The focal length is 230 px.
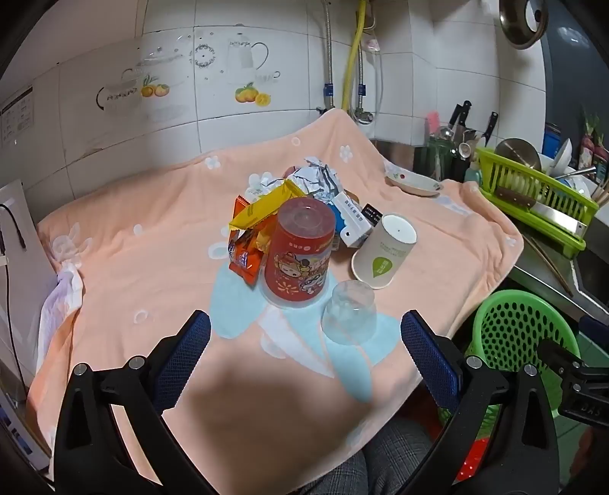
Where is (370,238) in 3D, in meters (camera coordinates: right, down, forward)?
(0.080, -0.009, 0.285)

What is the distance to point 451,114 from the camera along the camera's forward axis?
70.8 centimetres

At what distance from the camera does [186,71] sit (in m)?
0.358

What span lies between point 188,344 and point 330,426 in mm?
154

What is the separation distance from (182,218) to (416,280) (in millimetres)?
466

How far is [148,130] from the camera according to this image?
372 mm

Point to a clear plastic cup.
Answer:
(348, 314)

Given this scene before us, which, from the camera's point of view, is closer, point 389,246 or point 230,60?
point 389,246

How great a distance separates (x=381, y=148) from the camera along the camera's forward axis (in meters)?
0.809

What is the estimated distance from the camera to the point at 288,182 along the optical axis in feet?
0.818

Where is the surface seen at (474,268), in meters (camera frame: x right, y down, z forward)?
(0.289, 0.039, 0.330)

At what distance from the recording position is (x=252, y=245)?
288mm

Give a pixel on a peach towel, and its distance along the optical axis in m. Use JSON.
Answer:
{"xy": [152, 244], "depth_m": 0.401}

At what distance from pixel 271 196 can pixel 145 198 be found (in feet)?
1.103

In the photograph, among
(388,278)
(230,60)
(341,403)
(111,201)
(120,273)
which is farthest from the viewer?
(230,60)

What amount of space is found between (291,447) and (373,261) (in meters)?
0.225

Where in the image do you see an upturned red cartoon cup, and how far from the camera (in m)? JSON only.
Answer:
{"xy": [301, 251], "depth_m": 0.214}

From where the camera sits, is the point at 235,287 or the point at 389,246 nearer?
the point at 389,246

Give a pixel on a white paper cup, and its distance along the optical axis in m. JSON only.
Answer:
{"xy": [385, 249], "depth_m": 0.264}

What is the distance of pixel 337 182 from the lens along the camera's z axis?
342 millimetres

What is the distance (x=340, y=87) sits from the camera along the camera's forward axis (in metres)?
0.614
